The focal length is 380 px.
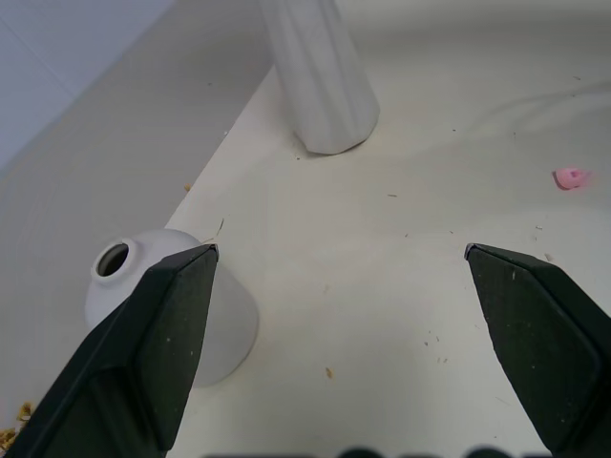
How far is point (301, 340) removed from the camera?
9.22 inches

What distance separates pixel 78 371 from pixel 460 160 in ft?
0.897

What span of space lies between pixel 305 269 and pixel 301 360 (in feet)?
0.210

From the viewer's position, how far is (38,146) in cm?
57.1

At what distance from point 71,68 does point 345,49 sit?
1.804ft

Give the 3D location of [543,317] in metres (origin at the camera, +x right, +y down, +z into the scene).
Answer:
(0.045, 0.017, 0.071)

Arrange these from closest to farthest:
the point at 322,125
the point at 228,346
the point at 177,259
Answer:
1. the point at 177,259
2. the point at 228,346
3. the point at 322,125

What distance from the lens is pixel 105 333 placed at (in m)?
0.065

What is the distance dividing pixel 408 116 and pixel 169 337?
0.988ft

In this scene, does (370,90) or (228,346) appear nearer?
(228,346)

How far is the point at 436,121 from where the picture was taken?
309 millimetres

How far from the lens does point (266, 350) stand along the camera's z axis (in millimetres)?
238

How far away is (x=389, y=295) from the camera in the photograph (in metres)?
0.231

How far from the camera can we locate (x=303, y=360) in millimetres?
226

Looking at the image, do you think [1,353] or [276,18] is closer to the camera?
[276,18]

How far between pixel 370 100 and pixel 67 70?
1.817ft

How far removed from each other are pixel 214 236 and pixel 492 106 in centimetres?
24.9

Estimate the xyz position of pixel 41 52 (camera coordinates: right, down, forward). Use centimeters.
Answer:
(-40.7, -27.4, 57.1)

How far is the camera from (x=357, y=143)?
324 millimetres

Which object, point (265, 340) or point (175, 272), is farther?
point (265, 340)

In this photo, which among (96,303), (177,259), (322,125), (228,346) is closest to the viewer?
(177,259)

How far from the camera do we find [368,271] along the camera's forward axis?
24.7 cm

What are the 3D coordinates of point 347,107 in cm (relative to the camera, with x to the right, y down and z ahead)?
(3.2, -9.7, 29.5)
